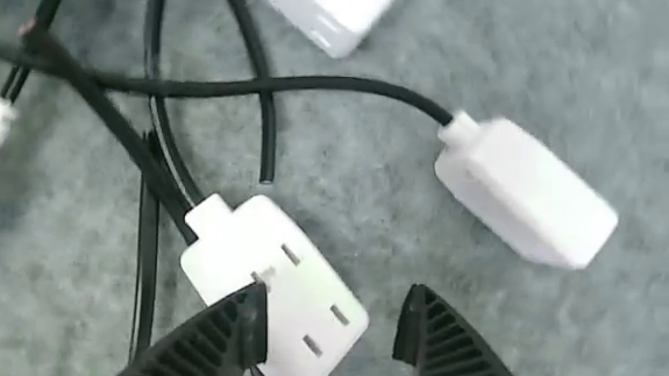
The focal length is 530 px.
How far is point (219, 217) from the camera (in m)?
0.15
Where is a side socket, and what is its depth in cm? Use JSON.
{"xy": [524, 189], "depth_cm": 16.1}
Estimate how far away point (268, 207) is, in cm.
14.9
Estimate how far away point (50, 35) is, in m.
0.15
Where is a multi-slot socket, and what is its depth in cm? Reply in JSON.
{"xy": [285, 275], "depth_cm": 14.6}
